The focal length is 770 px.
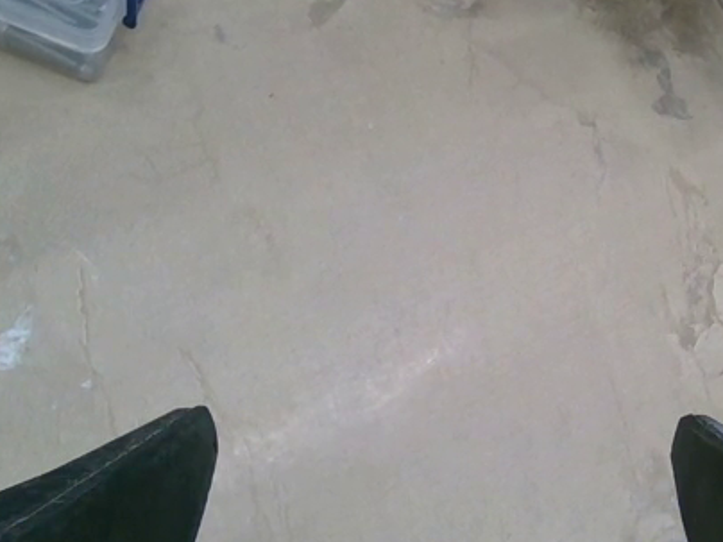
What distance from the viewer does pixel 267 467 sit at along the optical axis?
1.186 ft

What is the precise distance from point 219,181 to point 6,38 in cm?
11.1

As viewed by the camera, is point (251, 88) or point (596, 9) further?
point (596, 9)

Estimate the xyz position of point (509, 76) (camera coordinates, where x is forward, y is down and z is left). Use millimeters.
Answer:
(483, -123, -94)

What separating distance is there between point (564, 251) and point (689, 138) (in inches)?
5.81

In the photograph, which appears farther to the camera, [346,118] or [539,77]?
[539,77]

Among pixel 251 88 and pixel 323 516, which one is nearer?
pixel 323 516

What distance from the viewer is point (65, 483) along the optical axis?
0.11 metres

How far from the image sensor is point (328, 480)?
36.7cm

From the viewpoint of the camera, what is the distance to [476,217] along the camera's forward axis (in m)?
0.44

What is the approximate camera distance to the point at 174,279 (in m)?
0.38

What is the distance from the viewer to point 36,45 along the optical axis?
378 millimetres

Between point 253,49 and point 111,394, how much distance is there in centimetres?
19.8

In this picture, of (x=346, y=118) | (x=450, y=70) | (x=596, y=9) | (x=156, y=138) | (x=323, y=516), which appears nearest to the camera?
(x=323, y=516)

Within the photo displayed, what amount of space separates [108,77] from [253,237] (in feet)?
0.35

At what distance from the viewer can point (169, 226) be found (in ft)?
1.27

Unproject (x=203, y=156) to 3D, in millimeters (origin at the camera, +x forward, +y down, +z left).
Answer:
(406, -57, 77)

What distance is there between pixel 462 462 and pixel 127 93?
9.78 inches

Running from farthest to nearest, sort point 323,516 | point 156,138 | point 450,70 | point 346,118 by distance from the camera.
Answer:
1. point 450,70
2. point 346,118
3. point 156,138
4. point 323,516

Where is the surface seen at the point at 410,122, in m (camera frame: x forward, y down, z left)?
(0.449, -0.085, -0.030)

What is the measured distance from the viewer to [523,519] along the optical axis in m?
0.39

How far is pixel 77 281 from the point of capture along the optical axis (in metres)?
0.37

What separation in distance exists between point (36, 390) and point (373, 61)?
249mm
